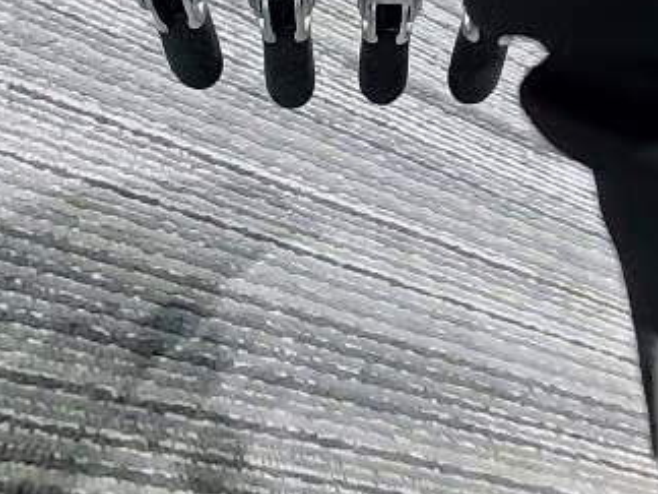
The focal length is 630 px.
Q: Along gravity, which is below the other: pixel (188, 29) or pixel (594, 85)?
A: Pixel (188, 29).
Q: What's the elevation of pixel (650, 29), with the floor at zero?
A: 21.0cm.
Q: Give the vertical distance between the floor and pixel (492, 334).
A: 0.0cm.
